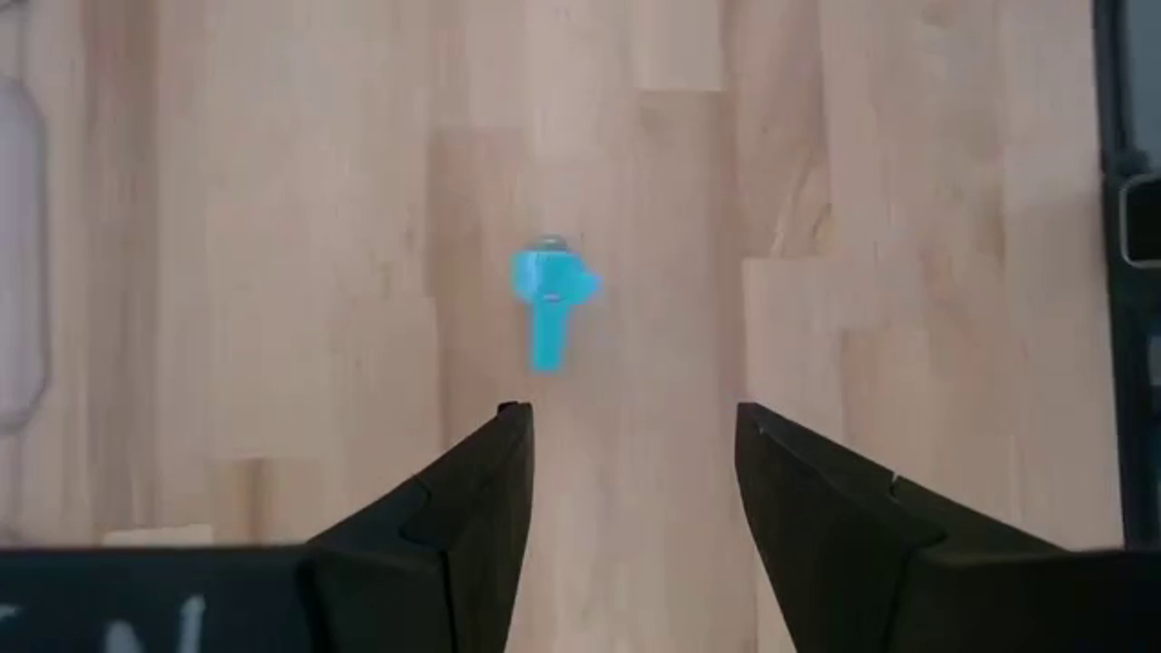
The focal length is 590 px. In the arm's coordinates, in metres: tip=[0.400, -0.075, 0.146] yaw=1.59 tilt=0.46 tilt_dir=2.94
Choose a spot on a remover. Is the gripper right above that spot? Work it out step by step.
Remover: at (548, 309)
Spot straight below the gripper: (571, 411)
Gap right in the picture ≈ -0.012 m
Gap up in the picture ≈ 0.040 m
Picture right, in the arm's axes = (cos(yaw), sin(yaw)) = (cos(1.59), sin(1.59)) = (-0.019, 1.000)
Picture up, in the arm's axes = (-sin(yaw), cos(yaw)) = (-1.000, -0.019)
Move = gap right × picture right + gap up × picture up = -0.012 × (-0.019, 1.000) + 0.040 × (-1.000, -0.019) = (-0.040, -0.013) m
Goal = tip + move = (0.400, -0.075) + (-0.040, -0.013) = (0.360, -0.088) m
Length of the move = √((-0.040)² + (-0.013)²) = 0.042 m
Lined up (within 0.02 m)? 0.042 ≥ 0.02, so no
